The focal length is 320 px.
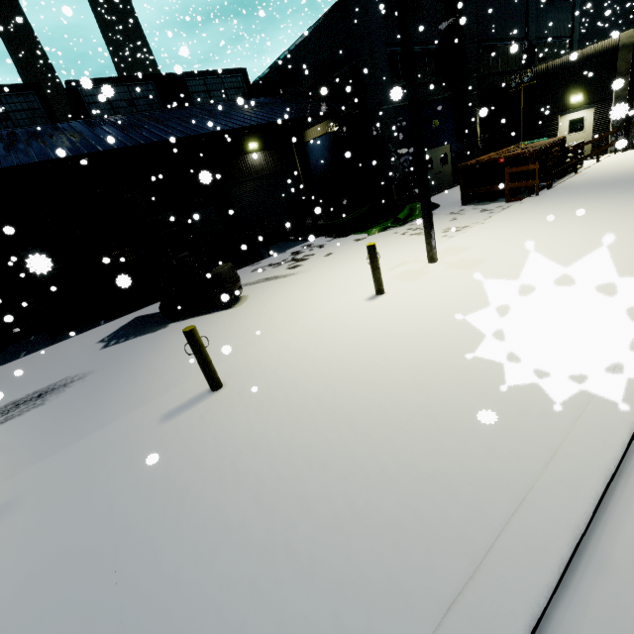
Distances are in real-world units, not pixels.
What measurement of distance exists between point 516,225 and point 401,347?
22.7 feet

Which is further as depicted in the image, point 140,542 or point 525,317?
point 140,542

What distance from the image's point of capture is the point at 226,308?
379 inches

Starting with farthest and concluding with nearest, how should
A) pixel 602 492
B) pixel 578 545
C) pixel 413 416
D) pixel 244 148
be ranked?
pixel 244 148
pixel 413 416
pixel 602 492
pixel 578 545

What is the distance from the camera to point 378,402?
3994 mm

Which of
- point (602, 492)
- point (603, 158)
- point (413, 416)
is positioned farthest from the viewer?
point (603, 158)

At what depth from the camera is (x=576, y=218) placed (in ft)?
27.7

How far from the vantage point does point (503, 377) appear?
382 centimetres

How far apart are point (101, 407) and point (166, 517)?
12.7 ft

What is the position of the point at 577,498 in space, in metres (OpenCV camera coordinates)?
(1.99, 1.39, 2.43)

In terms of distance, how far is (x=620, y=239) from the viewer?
6.55 meters

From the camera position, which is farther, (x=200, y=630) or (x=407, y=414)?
(x=407, y=414)

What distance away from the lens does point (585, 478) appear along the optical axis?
2.54m

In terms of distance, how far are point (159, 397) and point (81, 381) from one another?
136 inches

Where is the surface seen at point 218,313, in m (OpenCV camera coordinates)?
(-2.97, -0.10, 9.54)

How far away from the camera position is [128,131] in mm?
13320

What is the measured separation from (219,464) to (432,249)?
6.81 m

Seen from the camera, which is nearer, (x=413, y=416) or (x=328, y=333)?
(x=413, y=416)

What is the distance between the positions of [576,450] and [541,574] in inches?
45.7

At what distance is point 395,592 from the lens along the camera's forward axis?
87.6 inches

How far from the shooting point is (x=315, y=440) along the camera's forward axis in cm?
370

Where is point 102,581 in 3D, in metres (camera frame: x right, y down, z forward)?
(-1.93, 2.37, 2.85)

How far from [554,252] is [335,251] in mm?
7660
